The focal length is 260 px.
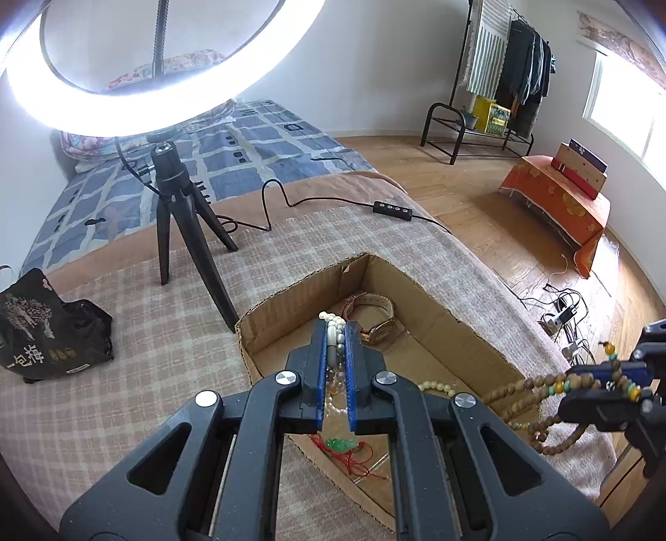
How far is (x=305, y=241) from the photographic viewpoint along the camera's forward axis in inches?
14.61

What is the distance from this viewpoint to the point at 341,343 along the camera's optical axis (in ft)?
0.377

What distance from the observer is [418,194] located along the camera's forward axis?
3.888 ft

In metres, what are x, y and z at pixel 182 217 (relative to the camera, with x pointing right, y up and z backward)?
(-0.138, 0.041, -0.204)

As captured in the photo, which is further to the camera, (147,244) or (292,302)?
(147,244)

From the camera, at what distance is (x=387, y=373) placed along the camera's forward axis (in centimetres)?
8.0

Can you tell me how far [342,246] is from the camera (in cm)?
37.0

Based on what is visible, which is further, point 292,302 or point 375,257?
point 375,257

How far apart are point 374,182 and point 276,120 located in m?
0.630

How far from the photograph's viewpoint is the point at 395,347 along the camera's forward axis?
0.850 ft

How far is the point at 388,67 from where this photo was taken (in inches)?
54.52

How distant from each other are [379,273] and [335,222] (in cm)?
15.7

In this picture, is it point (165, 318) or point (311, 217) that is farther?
point (311, 217)

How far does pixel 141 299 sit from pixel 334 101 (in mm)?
1638

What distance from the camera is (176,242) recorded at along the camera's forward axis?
1.135ft

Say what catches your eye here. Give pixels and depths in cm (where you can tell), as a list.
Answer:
- black bag [42, 329]
- open cardboard box [417, 291]: 24.8 cm
- green-and-red charm [341, 445]: 18.2 cm
- brown beads [529, 385]: 16.6 cm
- white pearl necklace [332, 329]
- checked blanket [125, 341]: 22.4 cm

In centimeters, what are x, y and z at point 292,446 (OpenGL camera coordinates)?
(-3.7, -16.4, -18.3)

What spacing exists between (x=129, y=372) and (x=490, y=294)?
1.584ft
